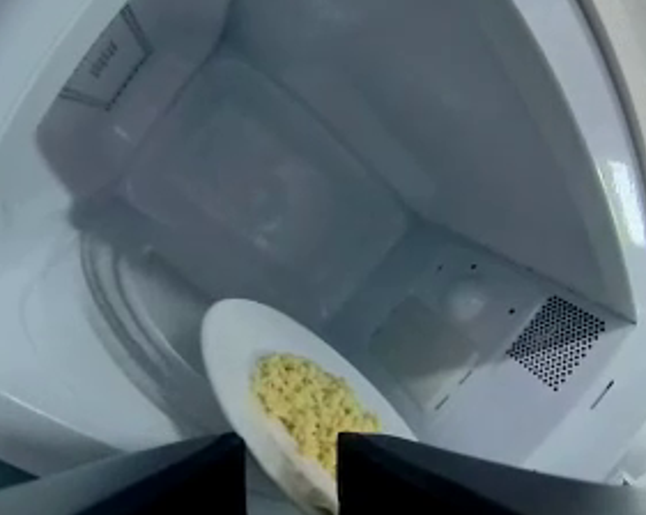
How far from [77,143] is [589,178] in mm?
266

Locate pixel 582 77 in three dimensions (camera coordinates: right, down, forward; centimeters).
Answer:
(8.9, -6.1, 9.7)

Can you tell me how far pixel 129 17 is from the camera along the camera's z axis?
0.13m

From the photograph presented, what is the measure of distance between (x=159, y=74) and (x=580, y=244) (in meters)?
0.31

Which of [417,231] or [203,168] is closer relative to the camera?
[203,168]

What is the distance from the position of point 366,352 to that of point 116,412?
0.27 m

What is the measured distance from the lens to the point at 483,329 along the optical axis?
0.858ft

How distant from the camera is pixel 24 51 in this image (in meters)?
0.05

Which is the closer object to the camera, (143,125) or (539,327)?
(539,327)

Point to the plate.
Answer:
[233, 346]

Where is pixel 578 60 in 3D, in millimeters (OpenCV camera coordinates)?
(86, -65, 94)

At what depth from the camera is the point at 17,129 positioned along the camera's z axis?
2.37 inches

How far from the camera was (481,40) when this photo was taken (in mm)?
105

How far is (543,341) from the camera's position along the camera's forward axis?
22.2 cm

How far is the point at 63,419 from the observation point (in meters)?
0.09

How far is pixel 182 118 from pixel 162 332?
0.23 m

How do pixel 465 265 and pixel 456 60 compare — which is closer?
pixel 456 60

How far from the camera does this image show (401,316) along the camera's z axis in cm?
33.5
